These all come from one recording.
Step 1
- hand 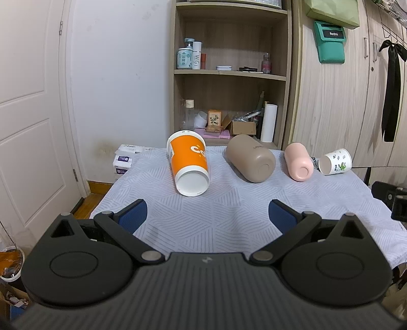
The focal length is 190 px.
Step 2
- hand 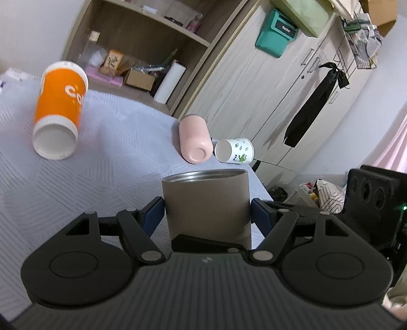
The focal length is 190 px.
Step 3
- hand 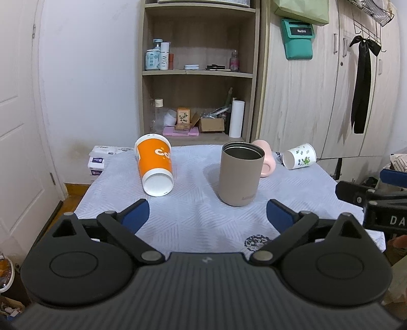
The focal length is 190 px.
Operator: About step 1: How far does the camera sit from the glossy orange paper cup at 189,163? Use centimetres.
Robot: 31.9 cm
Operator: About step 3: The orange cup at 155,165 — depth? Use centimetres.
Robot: 33.7 cm
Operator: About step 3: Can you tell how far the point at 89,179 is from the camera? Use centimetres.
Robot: 125.1 cm
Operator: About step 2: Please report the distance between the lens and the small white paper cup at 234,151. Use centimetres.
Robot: 41.1 cm
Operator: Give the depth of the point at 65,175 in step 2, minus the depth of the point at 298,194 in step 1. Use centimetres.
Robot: -16.4 cm
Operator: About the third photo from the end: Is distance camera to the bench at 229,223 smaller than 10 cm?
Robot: No
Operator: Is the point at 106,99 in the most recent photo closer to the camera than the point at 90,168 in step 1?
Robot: Yes
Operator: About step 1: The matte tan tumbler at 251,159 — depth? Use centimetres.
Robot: 35.0 cm
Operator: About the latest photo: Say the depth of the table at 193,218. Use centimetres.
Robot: 30.2 cm
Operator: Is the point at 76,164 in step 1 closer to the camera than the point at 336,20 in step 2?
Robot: No
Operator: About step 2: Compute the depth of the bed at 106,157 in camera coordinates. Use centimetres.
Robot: 23.1 cm
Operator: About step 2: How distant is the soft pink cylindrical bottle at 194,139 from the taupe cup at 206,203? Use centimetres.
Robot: 21.6 cm
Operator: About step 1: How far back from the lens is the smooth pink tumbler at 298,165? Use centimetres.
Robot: 36.4 cm
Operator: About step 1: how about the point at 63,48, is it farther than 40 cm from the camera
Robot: Yes
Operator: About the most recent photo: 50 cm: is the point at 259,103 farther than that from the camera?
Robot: Yes
